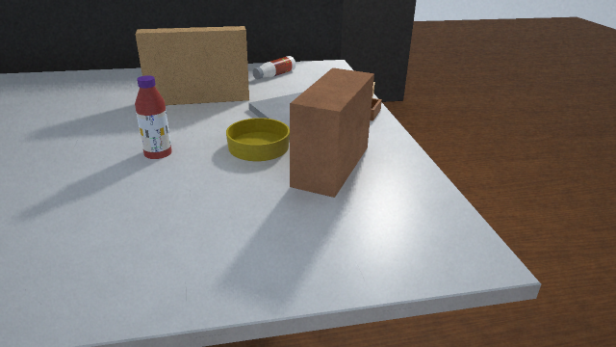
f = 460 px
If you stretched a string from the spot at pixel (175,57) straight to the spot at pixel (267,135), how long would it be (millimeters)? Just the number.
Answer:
302
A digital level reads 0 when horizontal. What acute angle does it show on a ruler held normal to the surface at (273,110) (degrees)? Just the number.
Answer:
90
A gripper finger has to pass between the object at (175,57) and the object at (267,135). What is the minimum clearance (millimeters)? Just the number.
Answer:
191
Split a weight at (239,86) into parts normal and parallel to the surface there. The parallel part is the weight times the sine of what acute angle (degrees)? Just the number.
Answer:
90
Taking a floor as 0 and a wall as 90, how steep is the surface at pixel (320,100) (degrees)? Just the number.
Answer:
0
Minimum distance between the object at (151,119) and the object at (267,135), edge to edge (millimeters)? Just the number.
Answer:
108
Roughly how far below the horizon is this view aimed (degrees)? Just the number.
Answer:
30
